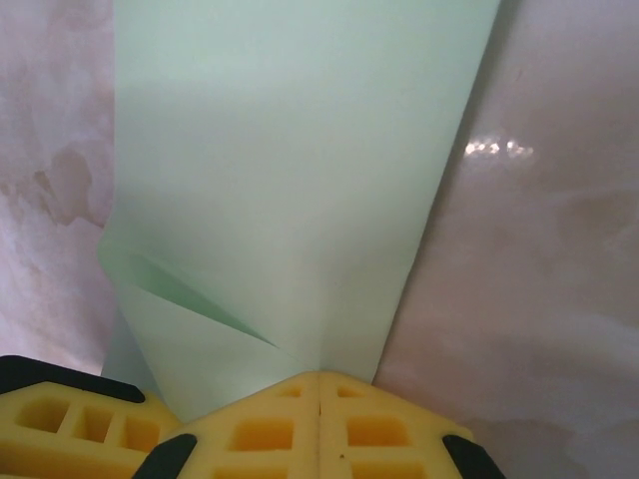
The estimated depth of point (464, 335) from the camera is 0.07 m.
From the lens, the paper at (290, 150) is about 0.08 m away.
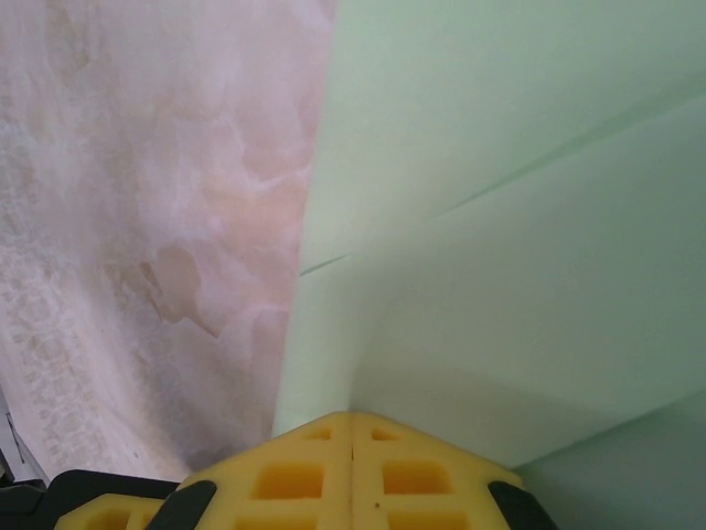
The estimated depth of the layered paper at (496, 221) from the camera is 0.06 m.
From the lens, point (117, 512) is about 0.11 m away.
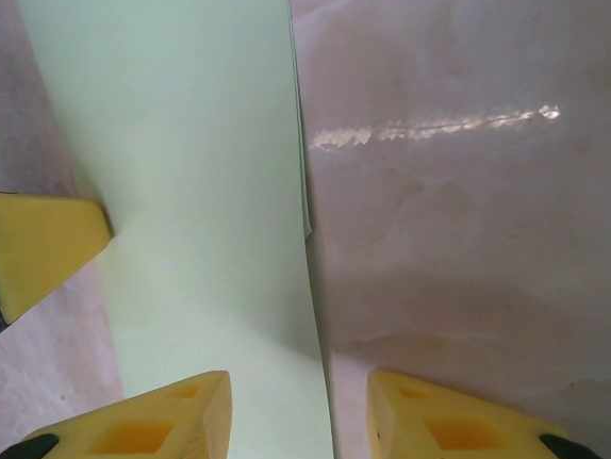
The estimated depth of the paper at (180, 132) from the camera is 0.11 m.
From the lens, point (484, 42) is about 0.06 m away.
